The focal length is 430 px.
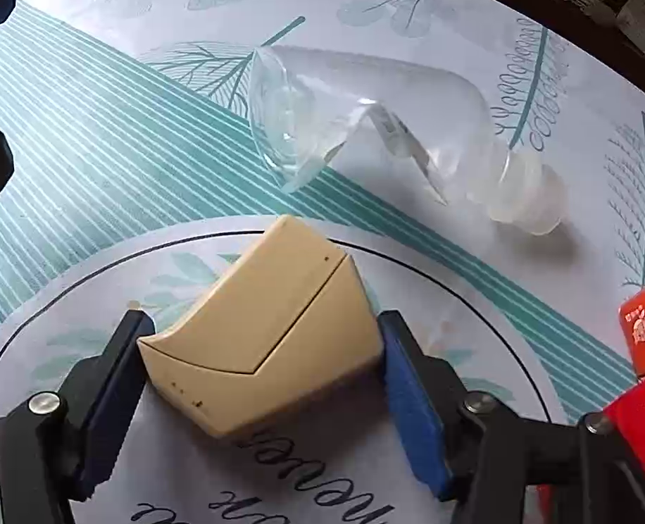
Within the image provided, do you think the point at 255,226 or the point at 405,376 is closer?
the point at 405,376

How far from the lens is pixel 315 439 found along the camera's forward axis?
10.6 centimetres

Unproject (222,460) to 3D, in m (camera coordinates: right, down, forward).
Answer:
(-0.024, 0.051, 0.100)

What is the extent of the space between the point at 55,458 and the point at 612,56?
1016 mm

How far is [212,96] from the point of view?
0.157m

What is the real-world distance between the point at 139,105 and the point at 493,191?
140 mm

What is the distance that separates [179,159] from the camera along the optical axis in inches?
5.51

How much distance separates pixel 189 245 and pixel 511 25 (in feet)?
0.766

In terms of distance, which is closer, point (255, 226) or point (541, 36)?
point (255, 226)

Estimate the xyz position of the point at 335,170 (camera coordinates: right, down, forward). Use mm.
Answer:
(5, -31, 148)

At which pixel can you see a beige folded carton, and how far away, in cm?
(270,329), 10.3 cm

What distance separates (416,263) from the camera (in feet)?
0.438

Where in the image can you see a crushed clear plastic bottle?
[389,136]

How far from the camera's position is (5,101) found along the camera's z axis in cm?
14.5

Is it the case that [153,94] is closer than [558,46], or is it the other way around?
[153,94]

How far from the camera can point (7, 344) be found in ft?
0.329

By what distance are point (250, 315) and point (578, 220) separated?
132 millimetres

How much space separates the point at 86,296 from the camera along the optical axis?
11.2 cm

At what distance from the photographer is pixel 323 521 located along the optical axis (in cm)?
9.5
